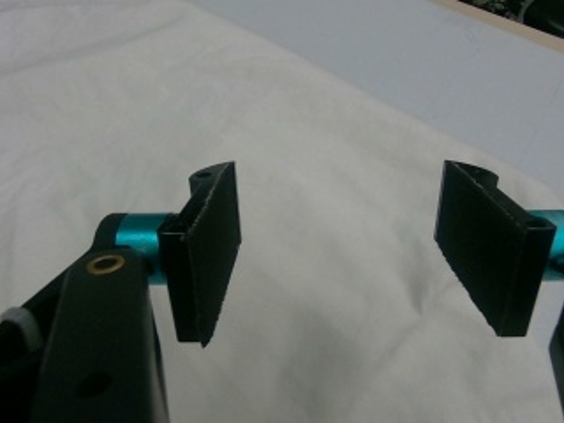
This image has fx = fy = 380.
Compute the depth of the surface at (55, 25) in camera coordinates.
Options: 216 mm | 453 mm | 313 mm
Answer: 313 mm
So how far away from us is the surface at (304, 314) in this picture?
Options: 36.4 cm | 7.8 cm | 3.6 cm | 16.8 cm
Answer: 16.8 cm
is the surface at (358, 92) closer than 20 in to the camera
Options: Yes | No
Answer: Yes
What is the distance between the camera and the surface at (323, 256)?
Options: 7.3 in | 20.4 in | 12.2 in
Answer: 7.3 in
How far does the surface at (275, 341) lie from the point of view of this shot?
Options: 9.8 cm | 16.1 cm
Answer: 16.1 cm
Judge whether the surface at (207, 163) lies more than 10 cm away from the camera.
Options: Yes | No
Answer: Yes
